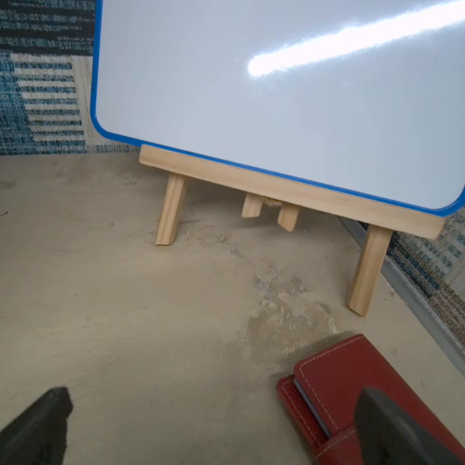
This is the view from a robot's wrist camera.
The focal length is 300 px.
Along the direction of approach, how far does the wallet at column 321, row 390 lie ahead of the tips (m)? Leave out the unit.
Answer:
0.062
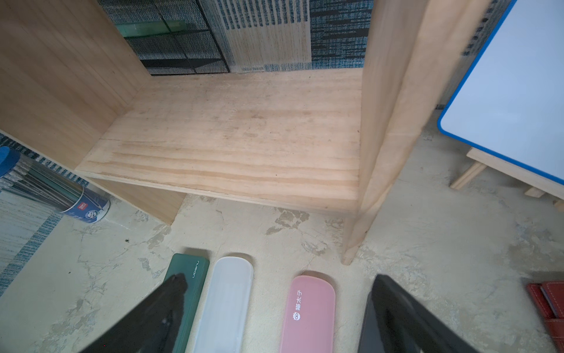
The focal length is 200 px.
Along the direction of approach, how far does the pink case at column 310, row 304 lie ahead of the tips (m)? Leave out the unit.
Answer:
0.138
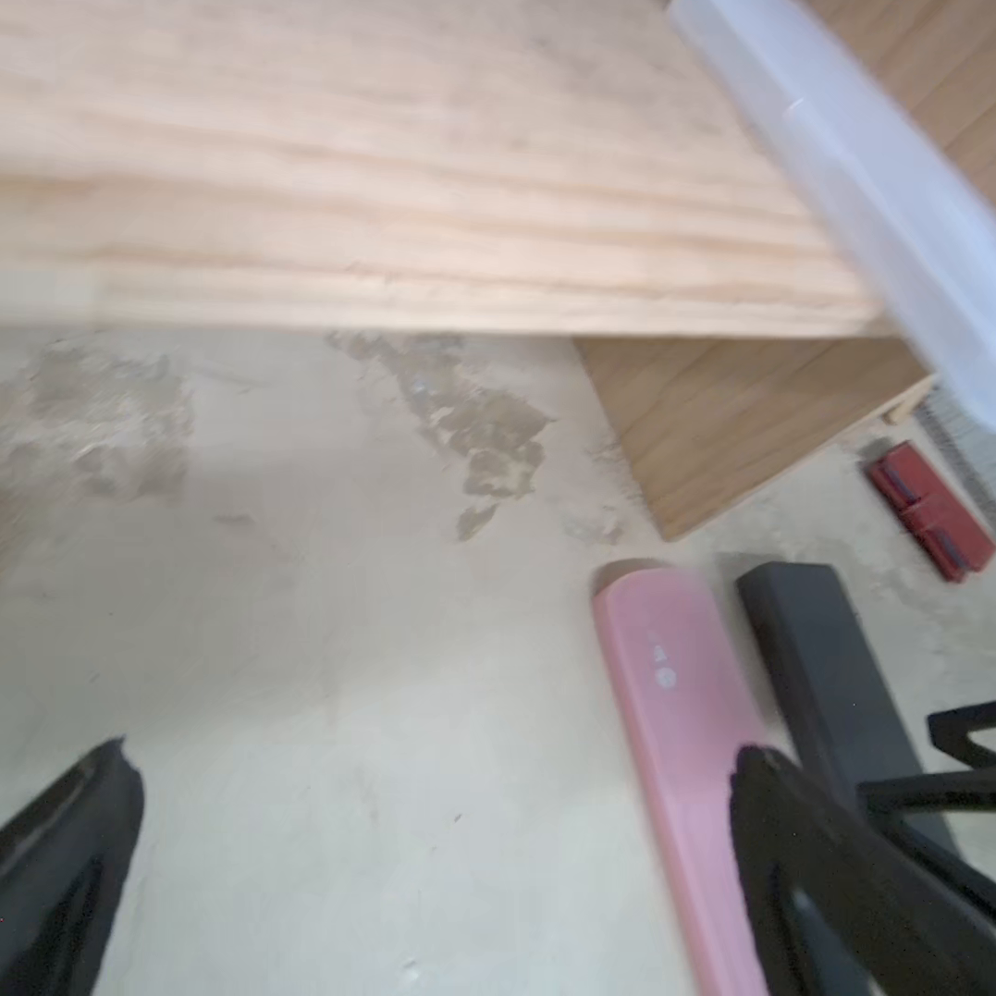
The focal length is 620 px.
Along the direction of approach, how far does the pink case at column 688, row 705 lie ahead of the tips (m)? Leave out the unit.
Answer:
0.168
